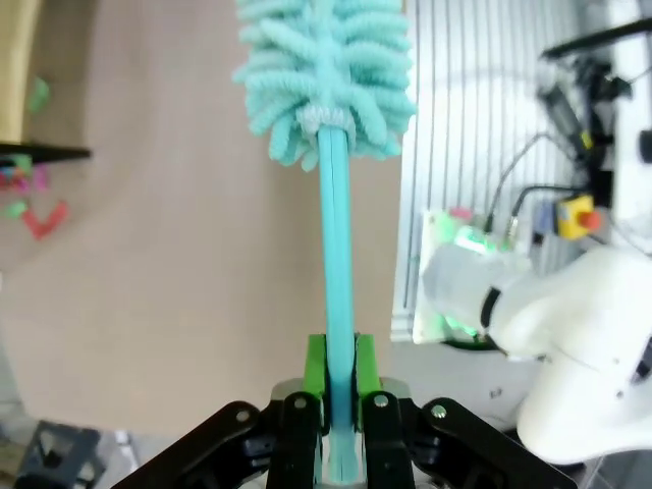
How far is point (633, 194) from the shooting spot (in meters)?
0.59

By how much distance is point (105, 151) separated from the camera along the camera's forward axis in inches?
15.08

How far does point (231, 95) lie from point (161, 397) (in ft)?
1.36

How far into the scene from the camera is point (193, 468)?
7.9cm

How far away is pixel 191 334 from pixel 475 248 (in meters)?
0.45

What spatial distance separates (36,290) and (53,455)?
1.68 meters

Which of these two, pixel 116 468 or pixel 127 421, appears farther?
pixel 116 468

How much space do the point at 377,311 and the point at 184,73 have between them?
39.1 cm

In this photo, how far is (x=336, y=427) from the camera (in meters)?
0.12

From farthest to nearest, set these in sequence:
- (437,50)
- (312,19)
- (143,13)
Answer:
(437,50)
(143,13)
(312,19)

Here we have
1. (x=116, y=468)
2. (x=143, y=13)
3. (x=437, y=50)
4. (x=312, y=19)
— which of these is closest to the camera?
(x=312, y=19)

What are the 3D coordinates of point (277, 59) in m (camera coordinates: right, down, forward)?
(-0.017, -0.061, 0.106)

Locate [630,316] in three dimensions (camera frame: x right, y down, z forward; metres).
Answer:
(0.294, 0.065, 0.277)

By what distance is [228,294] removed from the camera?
448 mm

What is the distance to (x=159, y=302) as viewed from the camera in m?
0.43

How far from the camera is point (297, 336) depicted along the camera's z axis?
476mm

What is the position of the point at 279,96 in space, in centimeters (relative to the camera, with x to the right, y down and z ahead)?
(-1.6, -4.9, 10.8)

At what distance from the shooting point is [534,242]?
0.67 metres

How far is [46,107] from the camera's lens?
352mm

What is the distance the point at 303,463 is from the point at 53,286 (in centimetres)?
49.0

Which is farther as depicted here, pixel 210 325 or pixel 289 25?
pixel 210 325

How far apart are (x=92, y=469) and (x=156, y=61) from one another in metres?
1.92

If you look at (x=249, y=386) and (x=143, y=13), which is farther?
(x=249, y=386)
